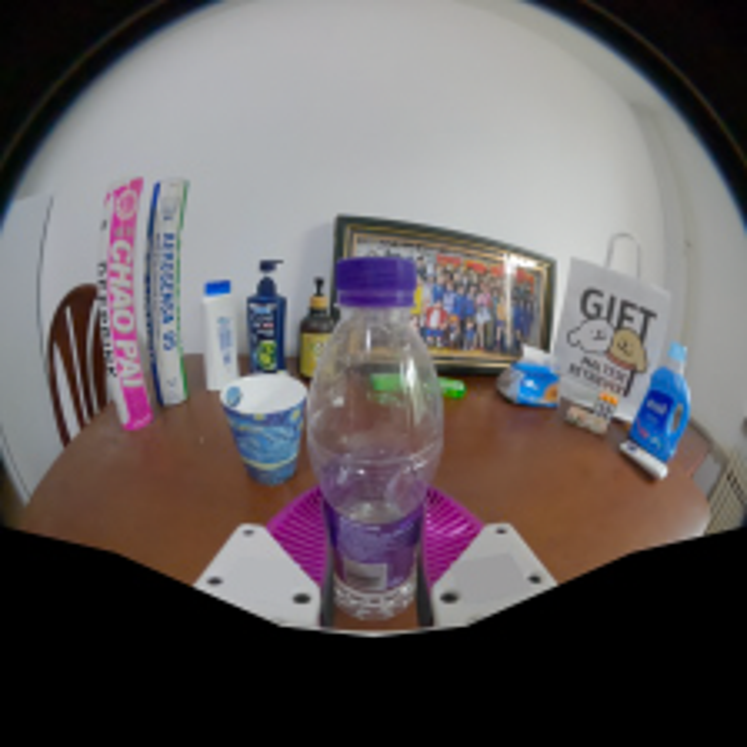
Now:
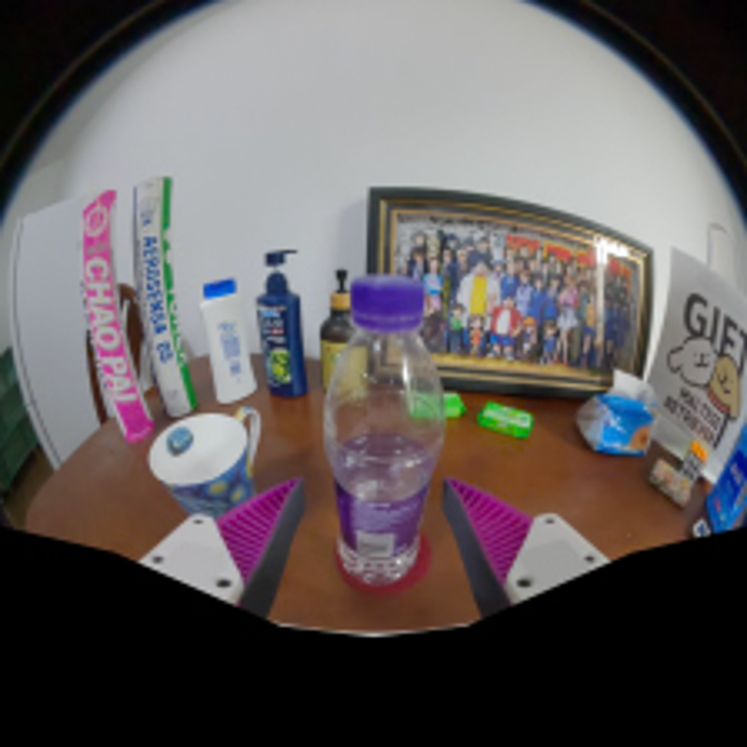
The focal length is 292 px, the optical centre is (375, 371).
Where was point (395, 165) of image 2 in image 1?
[354, 196]
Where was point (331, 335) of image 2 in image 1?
[311, 329]
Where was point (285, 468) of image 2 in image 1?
hidden
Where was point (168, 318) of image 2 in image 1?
[175, 310]
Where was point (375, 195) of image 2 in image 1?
[341, 221]
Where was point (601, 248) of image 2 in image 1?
[511, 262]
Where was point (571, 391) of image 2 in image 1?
[488, 369]
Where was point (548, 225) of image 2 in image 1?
[469, 246]
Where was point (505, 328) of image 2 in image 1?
[435, 323]
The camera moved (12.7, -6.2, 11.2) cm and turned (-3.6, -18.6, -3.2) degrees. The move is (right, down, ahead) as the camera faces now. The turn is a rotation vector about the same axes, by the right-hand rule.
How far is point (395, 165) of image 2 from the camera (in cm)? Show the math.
In image 1: (354, 196)
Lens distortion: too large to triangulate
Estimated depth ≈ 44.0 cm
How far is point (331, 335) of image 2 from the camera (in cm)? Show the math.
In image 1: (311, 329)
Lens distortion: small
Corrected for the turn = (311, 329) rotated by (3.6, 18.6, 3.2) degrees = (410, 310)
Shift in x = 410 - 331 = 79 px
Pixels from centre = 410 - 375 = 35 px
Depth = (focal length × move right - pixels from centre × move ahead) / shift = (292 × 12.7 - 35 × 11.2) / 79 = (3708.4 - 392) / 79 = 3316.4 / 79 = 42.0 cm
